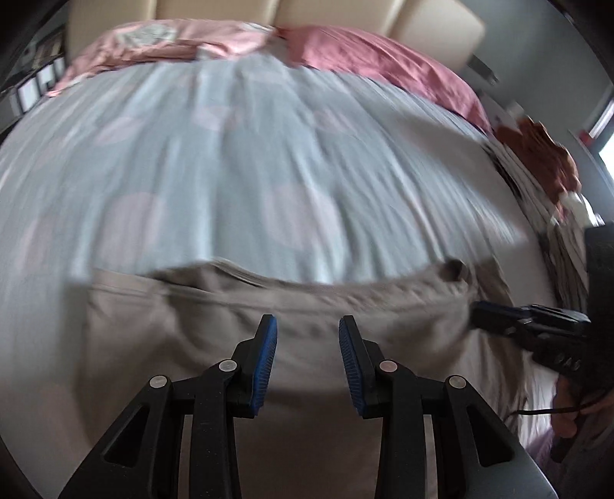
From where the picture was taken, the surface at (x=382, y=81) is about 48.6 cm away.
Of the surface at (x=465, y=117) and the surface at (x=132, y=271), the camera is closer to the surface at (x=132, y=271).
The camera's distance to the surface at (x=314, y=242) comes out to 18.9 cm.
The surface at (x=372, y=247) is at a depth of 20.0 cm.
